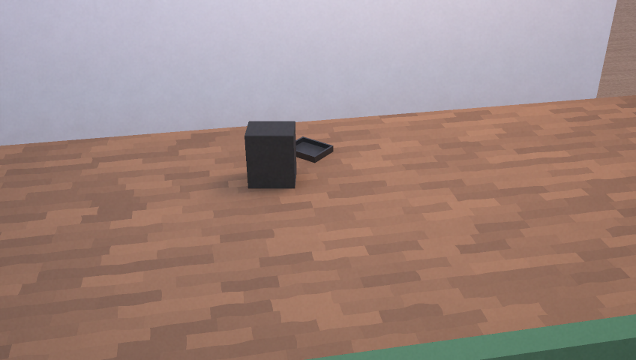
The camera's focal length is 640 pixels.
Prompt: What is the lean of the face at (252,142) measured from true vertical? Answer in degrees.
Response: 0°

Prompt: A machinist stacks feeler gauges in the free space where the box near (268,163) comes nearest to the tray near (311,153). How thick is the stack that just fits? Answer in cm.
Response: 5cm

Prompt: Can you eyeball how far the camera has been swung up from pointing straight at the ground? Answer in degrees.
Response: 61°

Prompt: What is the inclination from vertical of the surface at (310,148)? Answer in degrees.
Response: 89°

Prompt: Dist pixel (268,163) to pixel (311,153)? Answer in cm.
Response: 15cm

